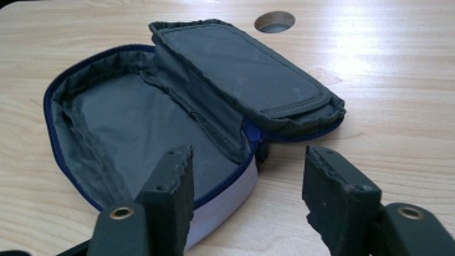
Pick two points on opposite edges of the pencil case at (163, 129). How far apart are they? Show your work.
Real size ~ 20.7 cm
Opposite edges: (83, 197), (264, 45)
Size in the image = sqrt((264 - 83)**2 + (197 - 45)**2) = 236 px
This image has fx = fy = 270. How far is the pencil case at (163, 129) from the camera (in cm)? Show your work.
Distance from the camera = focal length * real size / size in the image = 270 * 20.7 / 236 = 23.7 cm
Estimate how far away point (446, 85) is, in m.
0.23
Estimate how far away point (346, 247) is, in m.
0.07
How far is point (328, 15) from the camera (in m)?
0.32
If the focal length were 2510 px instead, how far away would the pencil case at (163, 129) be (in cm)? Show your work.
Distance from the camera = focal length * real size / size in the image = 2510 * 20.7 / 236 = 220.2 cm
